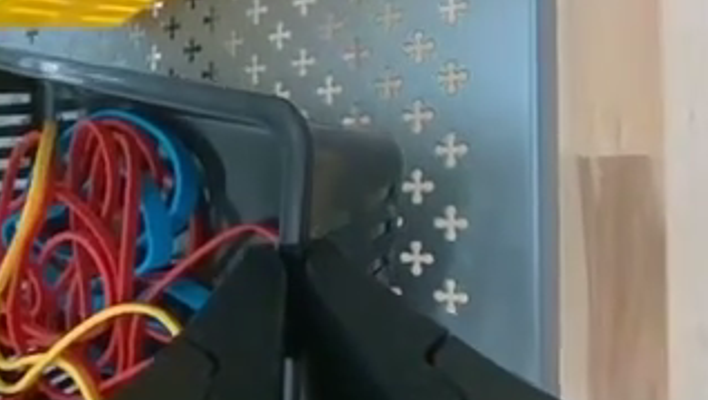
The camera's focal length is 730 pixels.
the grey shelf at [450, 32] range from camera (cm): 16.5
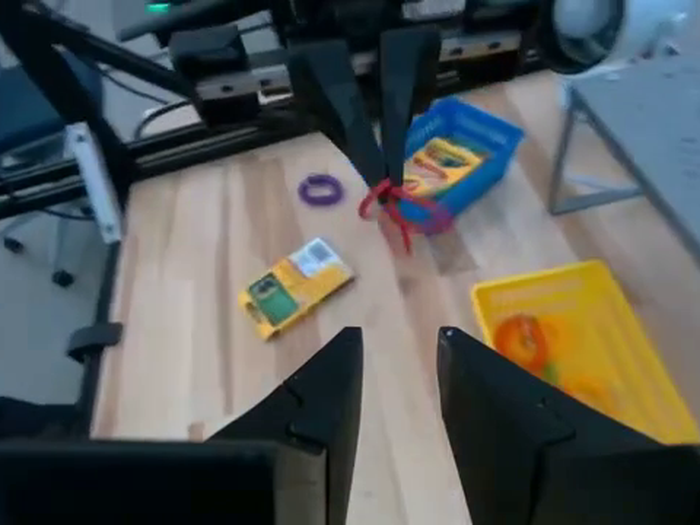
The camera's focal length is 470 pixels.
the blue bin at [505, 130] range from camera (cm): 51.3
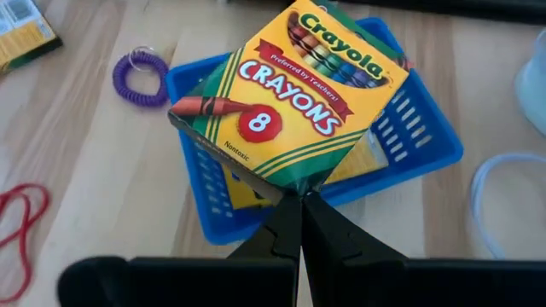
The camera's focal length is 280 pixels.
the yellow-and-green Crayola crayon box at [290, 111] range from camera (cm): 10.8
